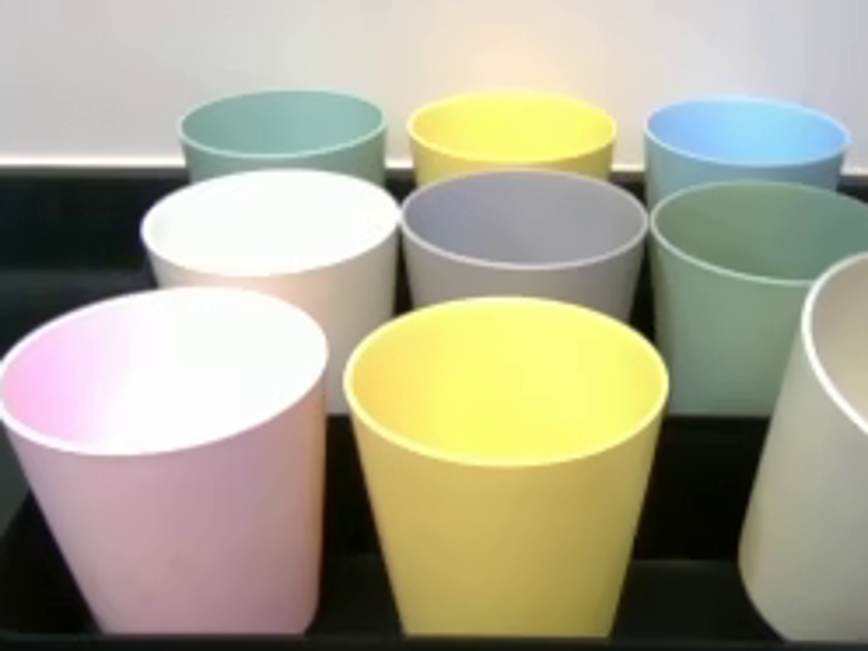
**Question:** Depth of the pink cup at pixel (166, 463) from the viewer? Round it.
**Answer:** 24 cm

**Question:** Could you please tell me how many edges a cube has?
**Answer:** A cube has twelve edges.

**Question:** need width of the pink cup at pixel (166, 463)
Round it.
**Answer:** 7 cm

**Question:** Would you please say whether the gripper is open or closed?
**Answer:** Can't tell, gripper not visible

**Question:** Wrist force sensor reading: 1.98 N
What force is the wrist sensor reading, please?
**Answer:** 1.98 N

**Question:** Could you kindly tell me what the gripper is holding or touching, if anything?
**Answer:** No gripper is in view, so I can't tell whether it is holding or touching anything.

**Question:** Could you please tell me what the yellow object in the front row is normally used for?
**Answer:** It is a cup, normally used for holding drinks.

